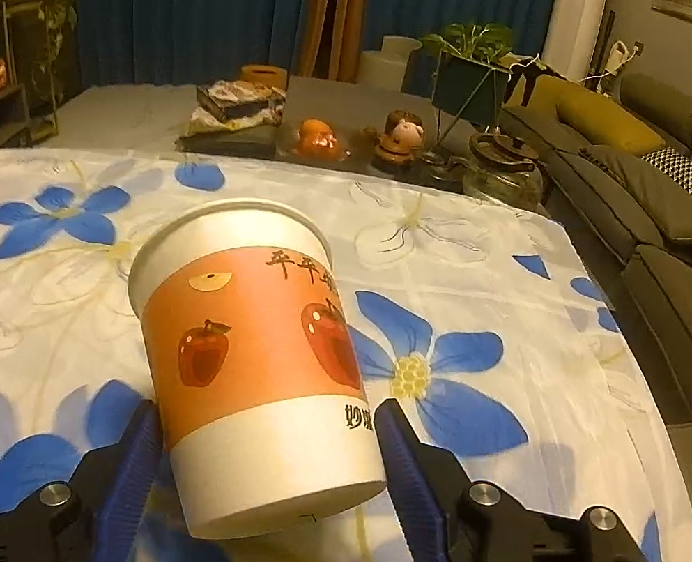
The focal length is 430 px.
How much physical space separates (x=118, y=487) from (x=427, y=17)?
308.2 cm

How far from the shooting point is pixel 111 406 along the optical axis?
0.143 m

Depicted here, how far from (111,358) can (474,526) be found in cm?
15.5

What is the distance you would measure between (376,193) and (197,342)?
246 mm

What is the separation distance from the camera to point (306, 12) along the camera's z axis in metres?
2.409

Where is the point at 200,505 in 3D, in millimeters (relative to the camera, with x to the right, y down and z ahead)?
(-30, 48, 80)

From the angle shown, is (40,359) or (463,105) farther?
(463,105)

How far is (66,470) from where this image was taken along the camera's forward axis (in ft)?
0.388

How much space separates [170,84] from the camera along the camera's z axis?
8.546ft

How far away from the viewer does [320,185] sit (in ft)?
1.023

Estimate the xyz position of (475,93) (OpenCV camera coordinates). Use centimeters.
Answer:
(32.1, -44.0, 92.4)

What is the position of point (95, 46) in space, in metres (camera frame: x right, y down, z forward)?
(-1.657, -1.701, 2.322)

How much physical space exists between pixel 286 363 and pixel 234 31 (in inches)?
116.35

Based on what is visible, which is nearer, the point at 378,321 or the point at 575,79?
the point at 378,321

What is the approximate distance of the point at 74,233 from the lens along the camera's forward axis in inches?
8.63

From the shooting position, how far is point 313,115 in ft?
3.861

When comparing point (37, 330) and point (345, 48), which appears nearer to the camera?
point (37, 330)

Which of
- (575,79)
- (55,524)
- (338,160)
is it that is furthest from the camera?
(575,79)

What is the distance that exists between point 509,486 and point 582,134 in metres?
2.315

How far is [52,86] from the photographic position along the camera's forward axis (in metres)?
1.581

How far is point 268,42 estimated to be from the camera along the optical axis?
8.269 feet

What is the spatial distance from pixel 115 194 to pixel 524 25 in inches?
126.61

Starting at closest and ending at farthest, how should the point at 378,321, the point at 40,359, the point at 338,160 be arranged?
the point at 40,359 → the point at 378,321 → the point at 338,160
